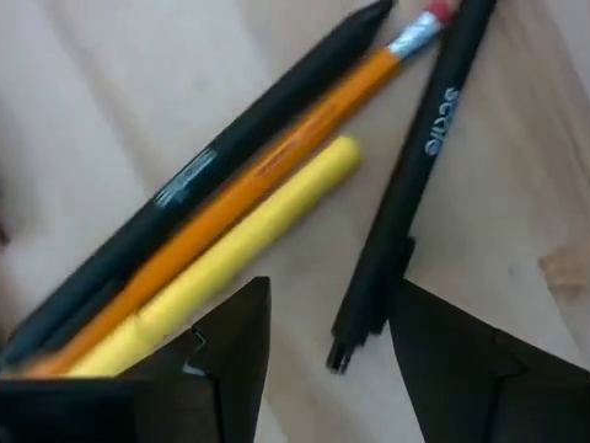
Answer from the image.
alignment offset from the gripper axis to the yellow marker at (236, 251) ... Left: 1.0 inches; up: 0.4 inches
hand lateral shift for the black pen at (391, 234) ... Right: 0.7 inches
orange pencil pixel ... (266, 172)
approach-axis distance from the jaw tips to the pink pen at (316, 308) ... Not visible
